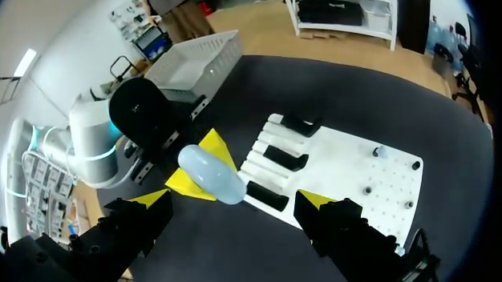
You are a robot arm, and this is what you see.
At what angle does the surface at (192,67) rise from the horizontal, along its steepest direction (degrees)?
2°.
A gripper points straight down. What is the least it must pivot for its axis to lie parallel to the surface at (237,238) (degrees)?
90°.
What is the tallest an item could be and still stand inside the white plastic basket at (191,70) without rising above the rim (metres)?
0.077m.
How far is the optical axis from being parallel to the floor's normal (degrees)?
35°.
